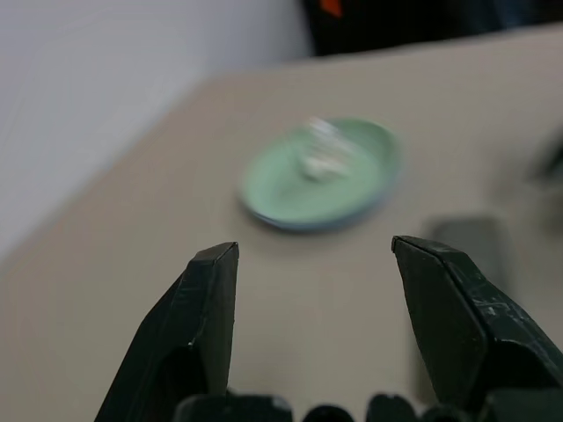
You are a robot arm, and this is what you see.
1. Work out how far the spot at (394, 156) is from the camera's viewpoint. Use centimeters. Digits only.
37.5
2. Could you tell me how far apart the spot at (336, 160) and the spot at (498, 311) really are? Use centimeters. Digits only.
35.7
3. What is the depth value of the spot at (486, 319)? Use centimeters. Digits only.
6.1
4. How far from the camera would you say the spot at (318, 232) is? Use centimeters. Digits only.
35.3
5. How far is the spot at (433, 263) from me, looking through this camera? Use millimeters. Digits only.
78
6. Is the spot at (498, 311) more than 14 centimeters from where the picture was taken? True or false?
False.
